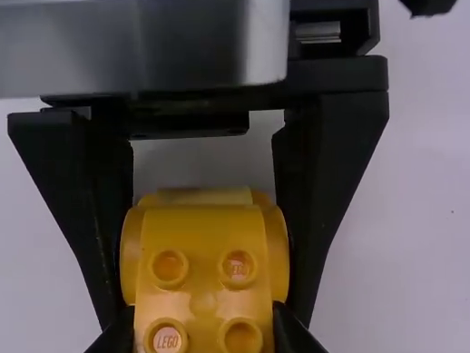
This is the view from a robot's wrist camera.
Query: How far do the arm's fingertips sit from the studded yellow block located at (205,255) (cm)? Round it. Return JSON.
Result: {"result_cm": 2}
